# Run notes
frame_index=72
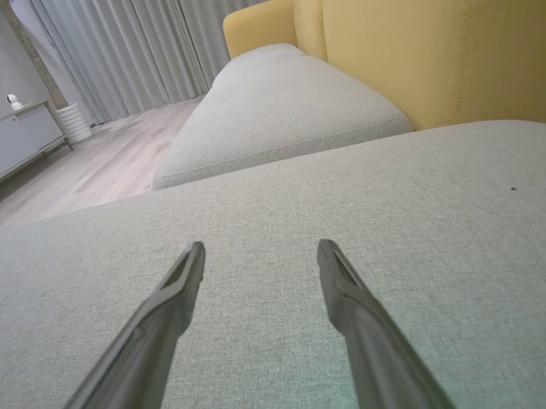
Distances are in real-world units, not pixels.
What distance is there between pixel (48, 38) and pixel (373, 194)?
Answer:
4224 mm or so.
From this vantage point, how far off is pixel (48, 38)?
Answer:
That's 3038 mm.
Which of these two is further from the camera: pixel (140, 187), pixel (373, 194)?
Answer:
Pixel (140, 187), I'd say.
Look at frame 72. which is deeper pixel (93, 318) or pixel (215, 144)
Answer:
My answer is pixel (215, 144).
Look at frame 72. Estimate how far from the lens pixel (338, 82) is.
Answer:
The camera is 778 mm from pixel (338, 82).
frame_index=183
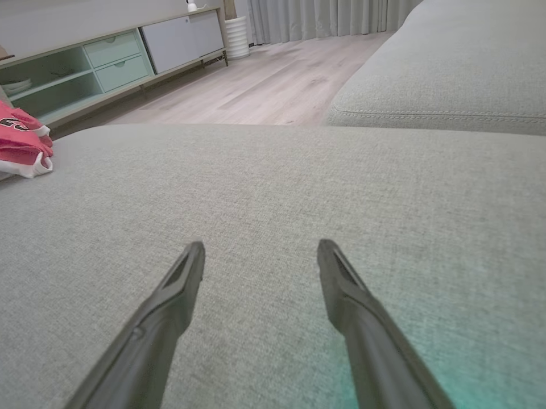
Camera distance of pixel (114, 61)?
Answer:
The depth is 1869 mm.
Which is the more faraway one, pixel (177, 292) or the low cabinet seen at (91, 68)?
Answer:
the low cabinet seen at (91, 68)
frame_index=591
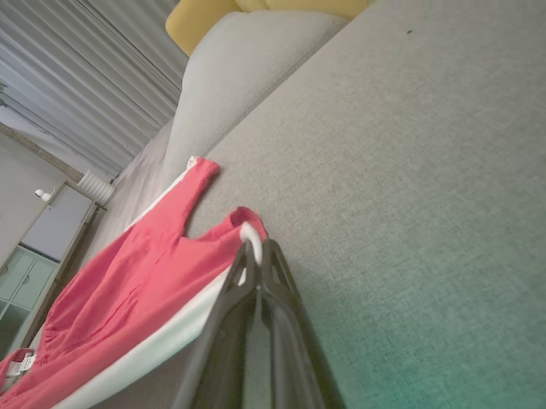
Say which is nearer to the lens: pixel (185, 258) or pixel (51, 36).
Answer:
It's pixel (185, 258).
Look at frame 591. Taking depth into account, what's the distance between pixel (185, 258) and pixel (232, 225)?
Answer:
About 52 mm apart.
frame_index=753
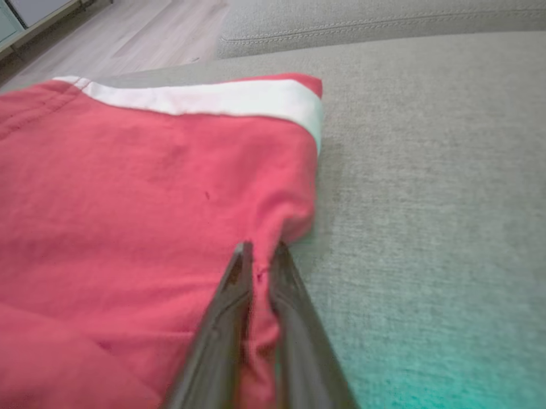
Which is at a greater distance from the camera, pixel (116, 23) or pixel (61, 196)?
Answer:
Pixel (116, 23) is the more distant one.
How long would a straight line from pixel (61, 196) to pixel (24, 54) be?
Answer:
Looks like 2681 mm.
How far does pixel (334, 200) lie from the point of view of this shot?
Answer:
It's roughly 114 mm from the lens.
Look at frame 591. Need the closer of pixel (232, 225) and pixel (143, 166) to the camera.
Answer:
That's pixel (232, 225).
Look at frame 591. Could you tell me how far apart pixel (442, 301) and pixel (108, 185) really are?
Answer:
Around 3744 mm.
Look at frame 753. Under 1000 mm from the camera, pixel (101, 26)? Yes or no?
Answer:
No
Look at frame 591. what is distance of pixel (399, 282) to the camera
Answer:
Pixel (399, 282) sits about 137 mm away.
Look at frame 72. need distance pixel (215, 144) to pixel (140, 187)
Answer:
Roughly 1050 mm in a straight line.
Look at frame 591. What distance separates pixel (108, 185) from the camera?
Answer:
It's roughly 3252 mm from the lens.
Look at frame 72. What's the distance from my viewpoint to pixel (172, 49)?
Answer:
Depth: 3293 mm.
